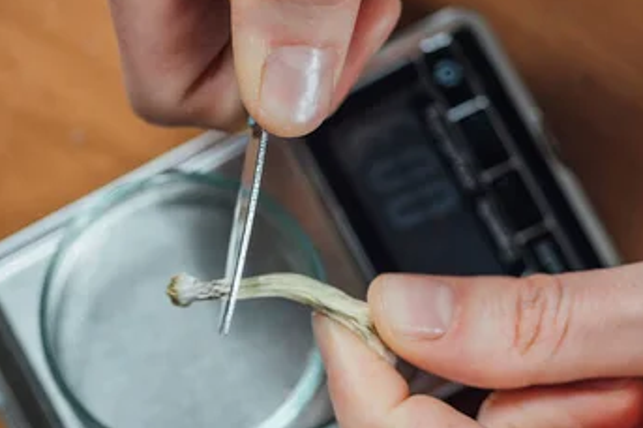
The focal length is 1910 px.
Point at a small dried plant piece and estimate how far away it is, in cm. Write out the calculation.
Location: (289, 293)
Edge pixels: (173, 276), (372, 318)
Size in pixels = √((372 − 173)² + (318 − 276)²) = 203 px
True size ≈ 3.7 cm
Distance = focal length × true size / size in pixels = 1910 × 3.7 / 203 = 34.8 cm
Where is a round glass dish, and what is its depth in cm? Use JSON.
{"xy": [169, 344], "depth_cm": 38.5}
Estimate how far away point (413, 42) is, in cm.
39.1
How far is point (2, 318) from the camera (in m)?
0.386
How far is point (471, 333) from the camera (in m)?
0.338
